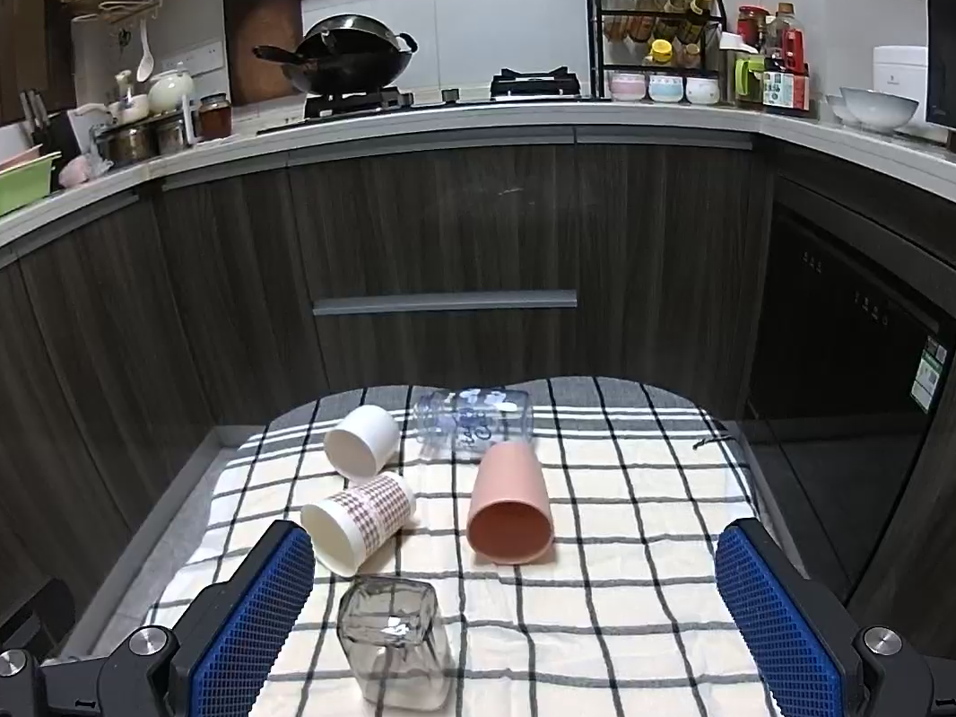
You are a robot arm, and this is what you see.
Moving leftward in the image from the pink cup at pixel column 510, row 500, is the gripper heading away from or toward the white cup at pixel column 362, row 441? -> toward
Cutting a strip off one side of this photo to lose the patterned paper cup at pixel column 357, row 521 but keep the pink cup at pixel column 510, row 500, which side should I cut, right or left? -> left
